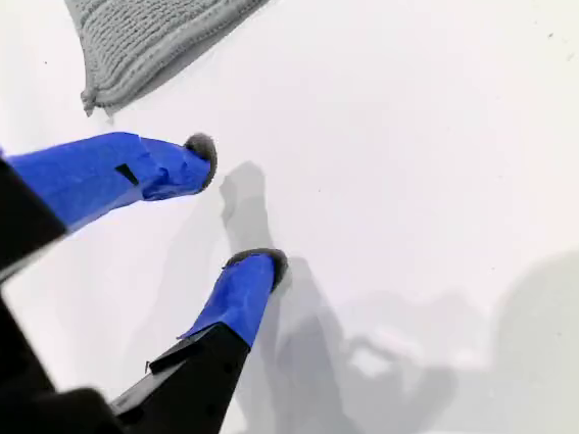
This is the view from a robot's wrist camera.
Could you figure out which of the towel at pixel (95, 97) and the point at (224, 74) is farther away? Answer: The towel at pixel (95, 97).
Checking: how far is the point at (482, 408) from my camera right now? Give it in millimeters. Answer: Around 120 mm.
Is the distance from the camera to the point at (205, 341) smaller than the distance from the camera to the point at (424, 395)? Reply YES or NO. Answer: YES.
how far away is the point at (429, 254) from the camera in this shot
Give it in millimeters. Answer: Around 129 mm.
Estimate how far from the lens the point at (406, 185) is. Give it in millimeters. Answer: Around 133 mm.
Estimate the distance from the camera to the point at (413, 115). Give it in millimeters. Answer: Around 133 mm.
